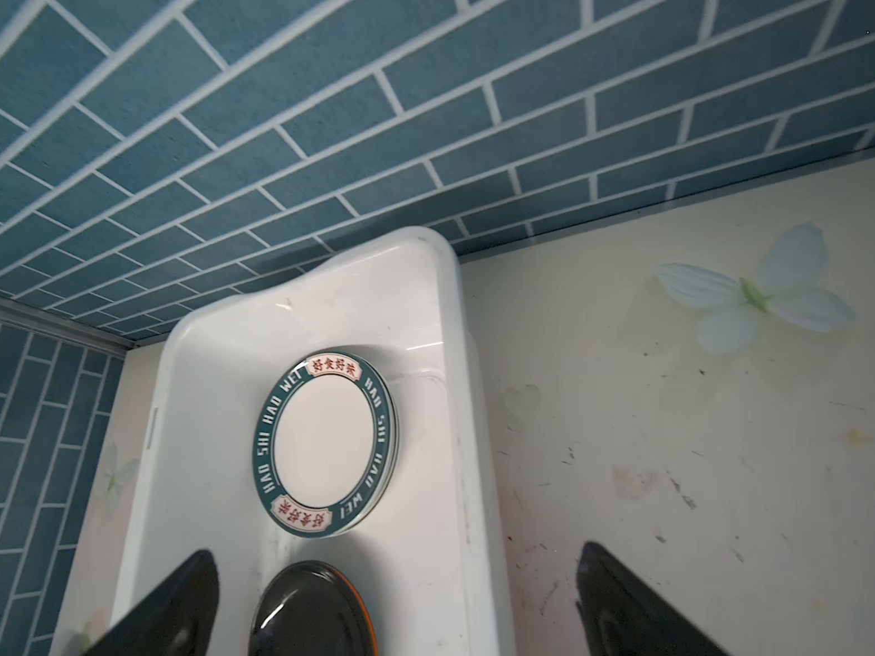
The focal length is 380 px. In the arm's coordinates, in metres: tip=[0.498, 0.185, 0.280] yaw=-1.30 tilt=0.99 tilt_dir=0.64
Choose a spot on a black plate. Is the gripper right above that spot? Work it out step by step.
Black plate: pixel (310, 620)
Spot straight below the gripper: (545, 540)
Gap right in the image ≈ -0.215 m
Gap up in the image ≈ -0.064 m
Image right, in the arm's axes = (cos(yaw), sin(yaw)) = (cos(-1.30), sin(-1.30)) = (0.267, -0.964)
Image up, in the arm's axes = (-sin(yaw), cos(yaw)) = (0.964, 0.267)
Move = gap right × image right + gap up × image up = -0.215 × (0.267, -0.964) + (-0.064) × (0.964, 0.267) = (-0.119, 0.190) m
New position = tip + move = (0.498, 0.185) + (-0.119, 0.190) = (0.379, 0.375) m
Distance to move = √((-0.119)² + 0.190²) = 0.224 m
Lined up (within 0.02 m)? 0.224 ≥ 0.02, so no
